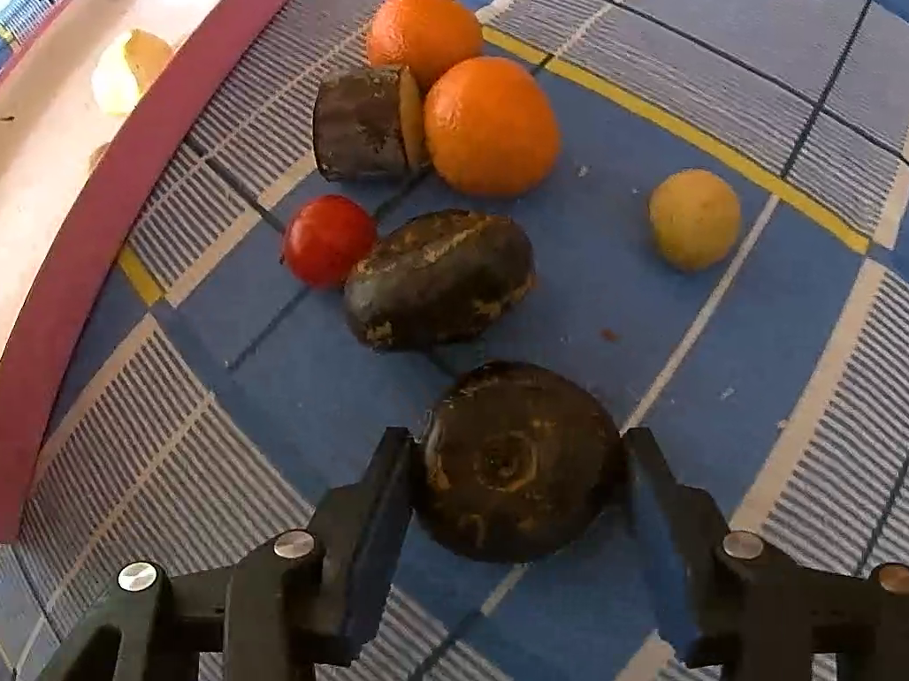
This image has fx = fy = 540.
A guess about which side of the dark oblong fruit at x=520, y=453 the red tomato at x=329, y=234 is on turned out correct. Which side was guessed, left or right?
A) right
B) left
B

In a left-right flipped copy of this picture, which side would the dark oblong fruit at x=520, y=453 be on relative to the red tomato at x=329, y=234, right or left?
A) left
B) right
A

